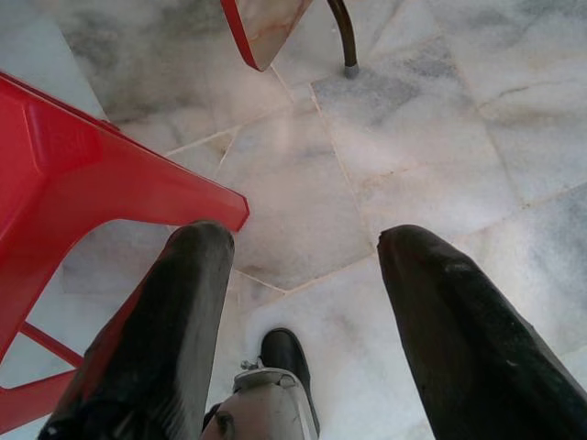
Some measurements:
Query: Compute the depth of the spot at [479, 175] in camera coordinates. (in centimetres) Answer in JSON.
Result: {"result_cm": 65.0}
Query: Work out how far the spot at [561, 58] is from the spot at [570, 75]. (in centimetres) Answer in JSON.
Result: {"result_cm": 3.6}
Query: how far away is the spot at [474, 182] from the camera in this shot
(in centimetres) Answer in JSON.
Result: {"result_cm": 64.8}
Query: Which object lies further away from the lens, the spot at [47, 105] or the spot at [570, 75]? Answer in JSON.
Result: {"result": "spot at [570, 75]"}
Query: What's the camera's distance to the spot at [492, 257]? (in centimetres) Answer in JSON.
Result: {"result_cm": 63.2}
